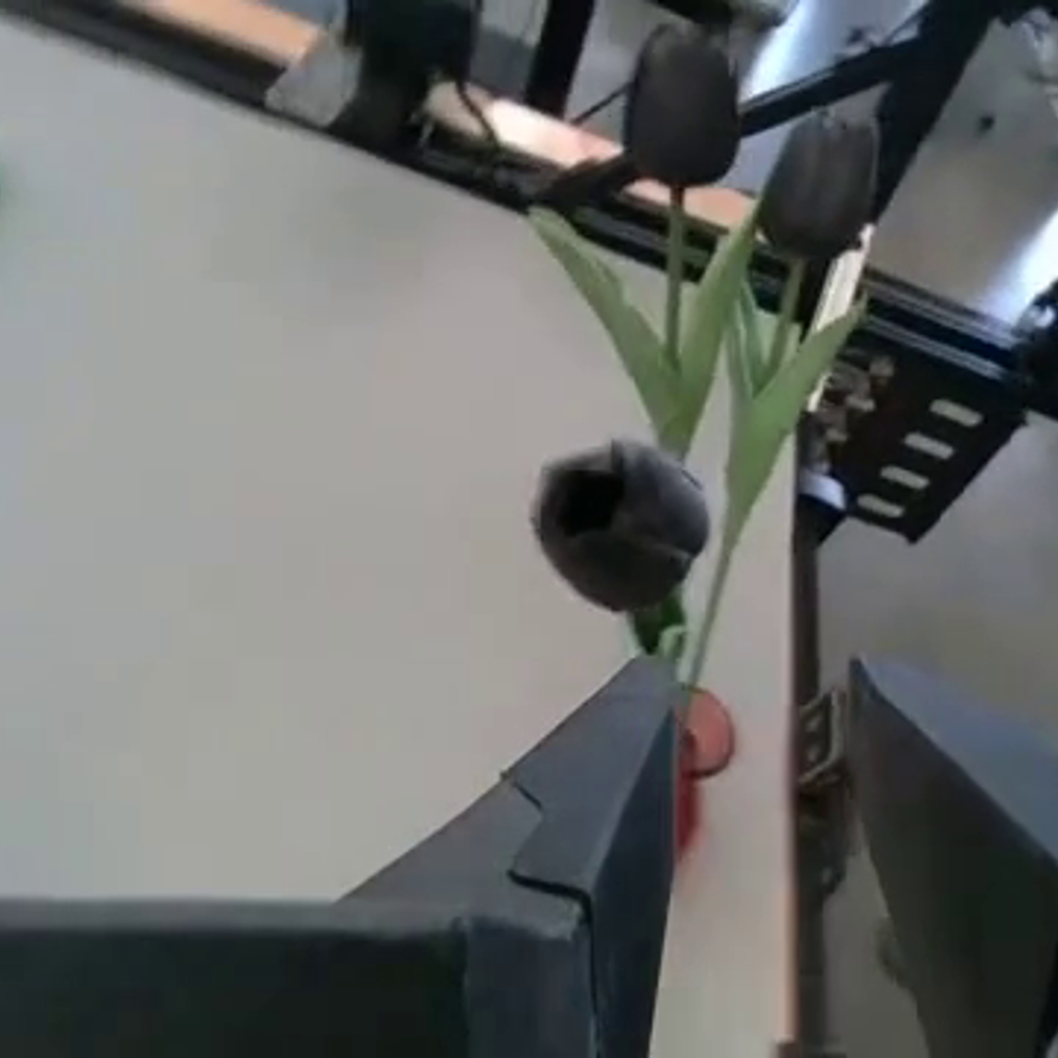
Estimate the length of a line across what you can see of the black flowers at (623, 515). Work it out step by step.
Actual size ≈ 3.1 cm
Edges: (562, 577), (677, 463)
Size in the image = √((677 - 562)² + (577 - 463)²) = 162 px
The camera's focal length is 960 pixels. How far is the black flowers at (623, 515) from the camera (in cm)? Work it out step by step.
Depth = focal length · actual size / size in the image = 960 · 3.1 / 162 = 18.4 cm
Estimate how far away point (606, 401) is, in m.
0.679
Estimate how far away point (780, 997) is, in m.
0.454
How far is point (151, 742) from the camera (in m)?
0.419
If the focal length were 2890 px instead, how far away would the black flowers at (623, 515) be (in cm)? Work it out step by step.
Depth = focal length · actual size / size in the image = 2890 · 3.1 / 162 = 55.3 cm
